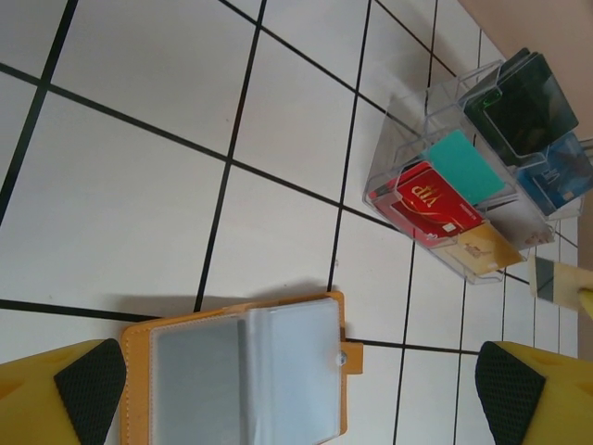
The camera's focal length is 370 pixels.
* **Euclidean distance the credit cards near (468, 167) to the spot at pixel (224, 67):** 19.7cm.
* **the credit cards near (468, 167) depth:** 28.7cm.
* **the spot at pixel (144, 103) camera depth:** 19.7cm.
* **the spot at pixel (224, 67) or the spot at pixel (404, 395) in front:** The spot at pixel (224, 67).
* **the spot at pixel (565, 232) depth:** 61.5cm.
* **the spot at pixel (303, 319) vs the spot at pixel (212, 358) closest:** The spot at pixel (212, 358).
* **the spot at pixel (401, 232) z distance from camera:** 33.1cm.
